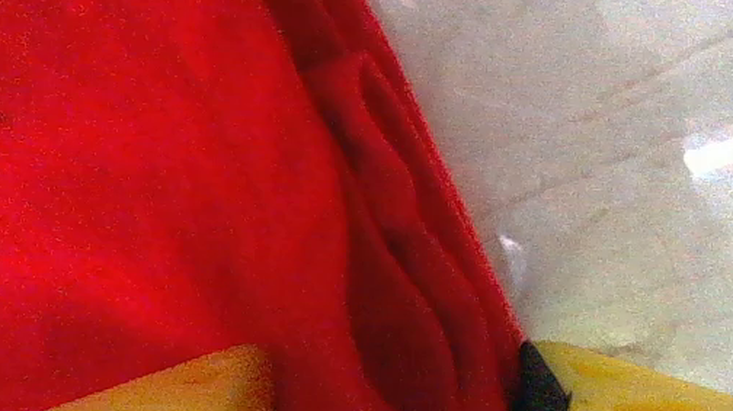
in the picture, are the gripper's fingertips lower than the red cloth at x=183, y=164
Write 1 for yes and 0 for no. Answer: 1
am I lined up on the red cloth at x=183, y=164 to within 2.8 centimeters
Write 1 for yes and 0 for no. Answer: 0
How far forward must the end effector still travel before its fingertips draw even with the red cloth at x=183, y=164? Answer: 0.3 inches
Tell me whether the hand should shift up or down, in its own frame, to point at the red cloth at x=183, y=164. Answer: up
